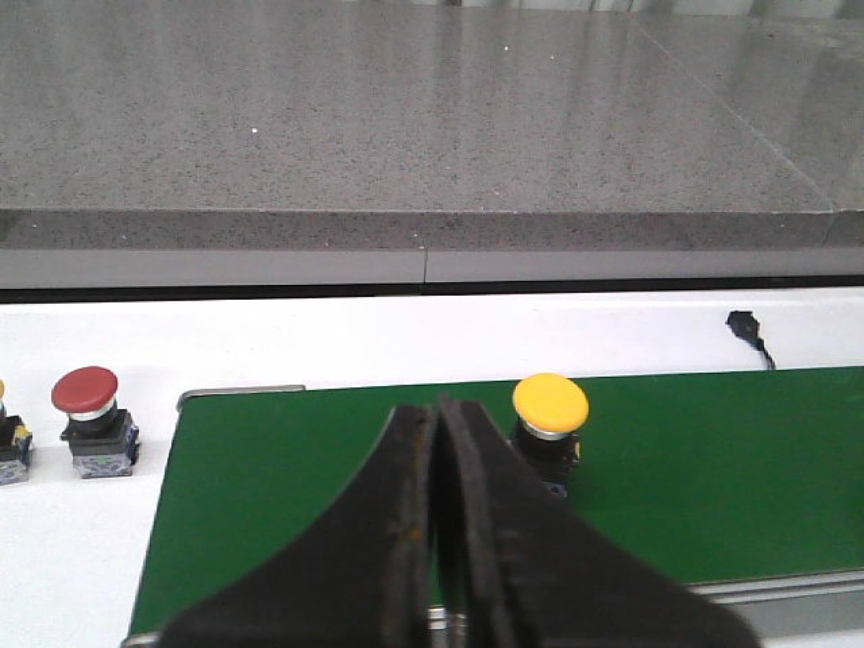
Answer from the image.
Operator: Which half of the photo should I crop off to keep the red button at (85, 390), left or right?
Robot: Right
Operator: Right or left: which direction should I push the red button at (85, 390) to widen its gap from the photo's centre line?
Robot: Left
